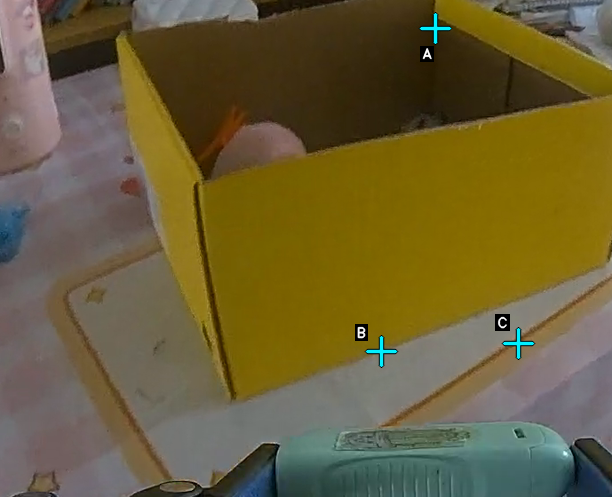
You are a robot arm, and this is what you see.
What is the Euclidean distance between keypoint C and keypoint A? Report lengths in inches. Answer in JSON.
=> {"estimate_in": 10}
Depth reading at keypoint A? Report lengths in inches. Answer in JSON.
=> {"estimate_in": 19}
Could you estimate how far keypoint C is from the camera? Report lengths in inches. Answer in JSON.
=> {"estimate_in": 13}
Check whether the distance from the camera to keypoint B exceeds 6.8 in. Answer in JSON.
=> {"estimate": true}
